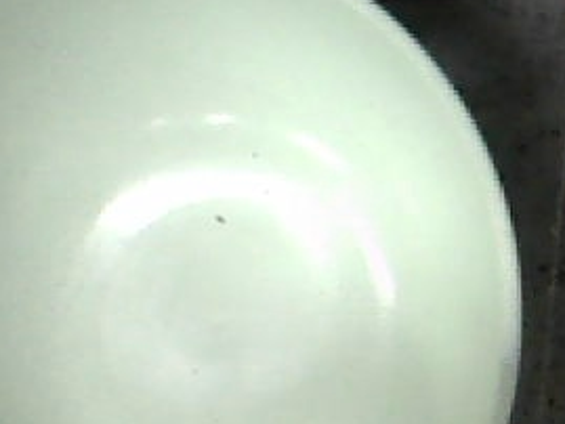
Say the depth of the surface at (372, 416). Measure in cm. 22.3 cm, roughly.
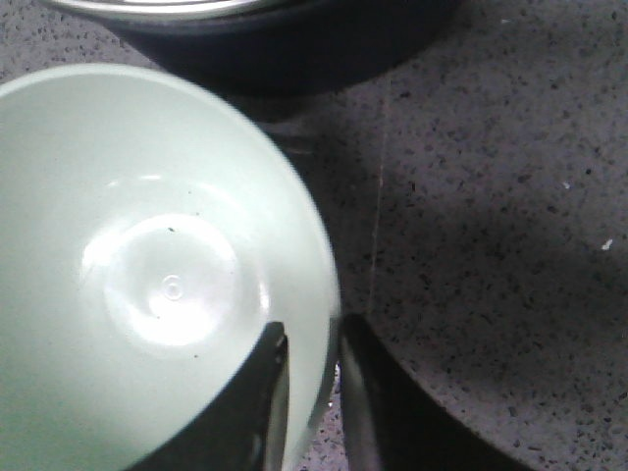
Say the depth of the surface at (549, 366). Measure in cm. 16.9 cm, roughly.
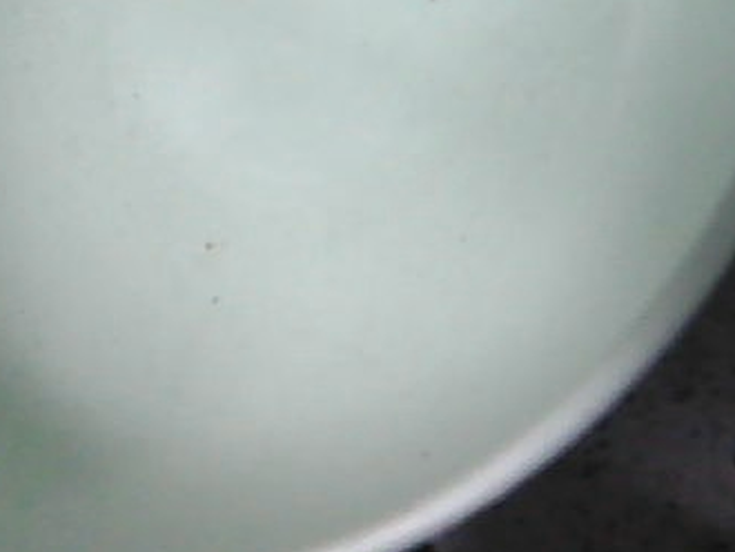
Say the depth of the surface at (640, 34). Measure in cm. 12.2 cm, roughly.
